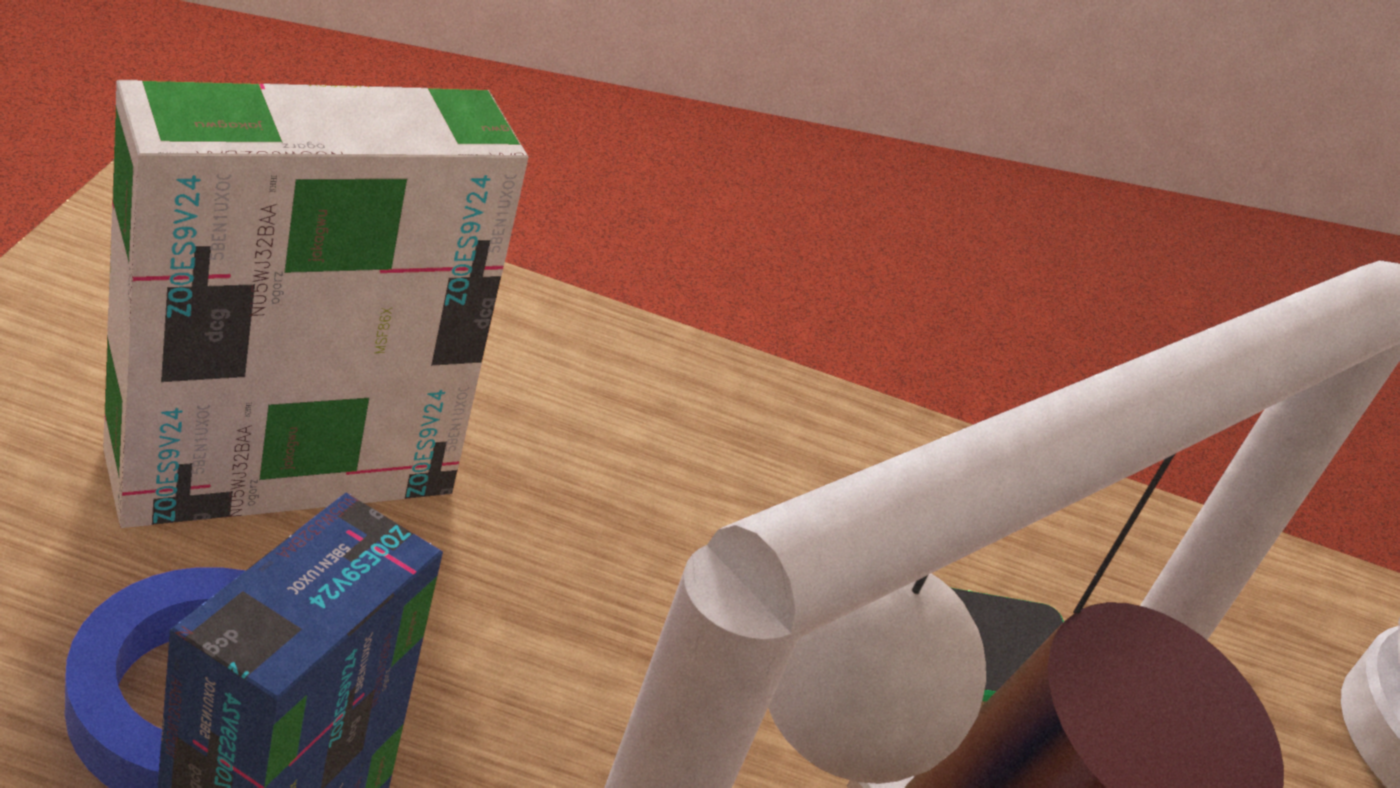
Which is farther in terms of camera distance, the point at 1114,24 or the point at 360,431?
the point at 1114,24

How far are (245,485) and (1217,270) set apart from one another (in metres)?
2.677

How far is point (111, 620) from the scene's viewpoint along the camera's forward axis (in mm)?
654

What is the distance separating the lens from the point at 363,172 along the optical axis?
64.9 cm

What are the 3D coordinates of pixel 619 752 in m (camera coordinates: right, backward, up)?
(-0.018, -0.341, -0.080)

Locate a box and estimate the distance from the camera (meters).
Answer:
(298, 292), 0.677 meters

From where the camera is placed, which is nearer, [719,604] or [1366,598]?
[719,604]

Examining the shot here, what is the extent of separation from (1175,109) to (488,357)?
2.606 m

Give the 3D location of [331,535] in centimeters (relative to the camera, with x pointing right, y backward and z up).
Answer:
(-12.3, -51.3, -4.7)

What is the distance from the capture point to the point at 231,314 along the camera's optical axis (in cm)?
67.0

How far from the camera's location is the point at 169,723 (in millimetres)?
492

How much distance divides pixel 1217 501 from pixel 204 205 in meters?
0.411

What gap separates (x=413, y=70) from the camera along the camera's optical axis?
2.851 meters

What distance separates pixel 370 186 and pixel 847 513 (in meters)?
0.397

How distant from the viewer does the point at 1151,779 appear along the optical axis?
0.445m

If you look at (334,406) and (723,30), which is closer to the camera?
(334,406)

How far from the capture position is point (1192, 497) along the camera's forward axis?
244.8cm

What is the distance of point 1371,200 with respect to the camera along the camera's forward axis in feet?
11.113
